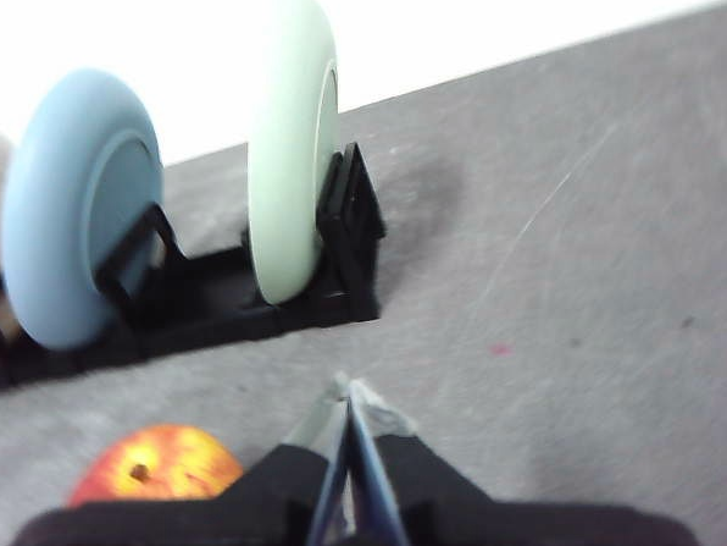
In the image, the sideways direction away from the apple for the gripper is right.
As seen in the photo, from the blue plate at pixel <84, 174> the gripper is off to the right.
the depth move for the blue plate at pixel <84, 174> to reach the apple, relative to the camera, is closer
